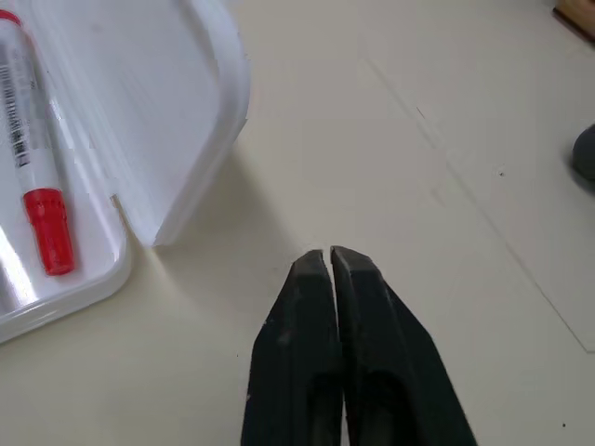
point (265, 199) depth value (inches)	7
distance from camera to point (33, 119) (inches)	6
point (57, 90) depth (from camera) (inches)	6
